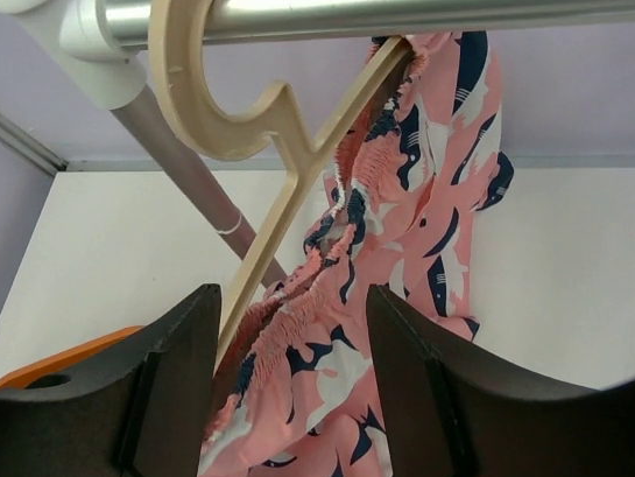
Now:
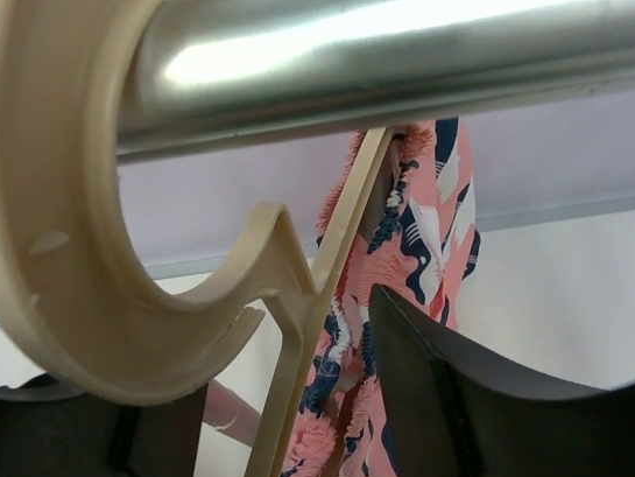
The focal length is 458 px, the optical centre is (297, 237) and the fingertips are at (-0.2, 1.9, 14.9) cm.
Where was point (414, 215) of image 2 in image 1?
[419, 125]
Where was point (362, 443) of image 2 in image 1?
[339, 269]
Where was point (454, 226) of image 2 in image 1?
[476, 152]
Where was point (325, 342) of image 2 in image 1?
[329, 206]
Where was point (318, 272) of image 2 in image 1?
[318, 139]
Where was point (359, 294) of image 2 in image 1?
[352, 170]
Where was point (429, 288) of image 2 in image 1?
[414, 180]
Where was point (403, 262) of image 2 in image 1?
[396, 156]
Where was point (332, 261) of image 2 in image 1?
[328, 135]
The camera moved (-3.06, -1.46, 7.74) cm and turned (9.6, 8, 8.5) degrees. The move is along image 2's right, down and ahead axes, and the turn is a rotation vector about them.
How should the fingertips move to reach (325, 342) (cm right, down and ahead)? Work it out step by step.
Match in image 1: (329, 206)
Lens distortion: small
Corrected for the turn = (329, 206) rotated by (-9.6, -8, -8.5) degrees = (266, 283)
Parallax in x = 266 − 325 = -59 px
Pixels from centre = 266 − 297 = -31 px
Depth = (focal length × move right − pixels from centre × move ahead) ÷ parallax = (458 × (-3.06) − (-31) × 7.74) ÷ (-59) = (-1401.48 − (-239.94)) ÷ (-59) = -1161.54 ÷ (-59) = 19.7 cm
Right of the camera = (x − centre x) × depth ÷ focal length = (325 − 297) × 19.7 ÷ 458 = 1.2 cm
Down from the camera = (y − centre y) × depth ÷ focal length = (342 − 237) × 19.7 ÷ 458 = 4.5 cm
From the fingertips = (right, down, depth) − fingertips = (1.2, 4.5, 19.7) − (-0.2, 1.9, 14.9) = (1.4, 2.6, 4.8) cm
Would the fingertips close on that exact spot? no
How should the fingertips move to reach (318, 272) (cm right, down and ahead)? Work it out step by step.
Match in image 1: (318, 139)
Lens distortion: small
Corrected for the turn = (318, 139) rotated by (-9.6, -8, -8.5) degrees = (245, 219)
Parallax in x = 245 − 318 = -73 px
Pixels from centre = 245 − 297 = -52 px
Depth = (focal length × move right − pixels from centre × move ahead) ÷ parallax = (458 × (-3.06) − (-52) × 7.74) ÷ (-73) = (-1401.48 − (-402.48)) ÷ (-73) = -999 ÷ (-73) = 13.7 cm
Right of the camera = (x − centre x) × depth ÷ focal length = (318 − 297) × 13.7 ÷ 458 = 0.6 cm
Down from the camera = (y − centre y) × depth ÷ focal length = (272 − 237) × 13.7 ÷ 458 = 1.0 cm
From the fingertips = (right, down, depth) − fingertips = (0.6, 1.0, 13.7) − (-0.2, 1.9, 14.9) = (0.8, -0.9, -1.2) cm
Would the fingertips close on that exact spot? maybe
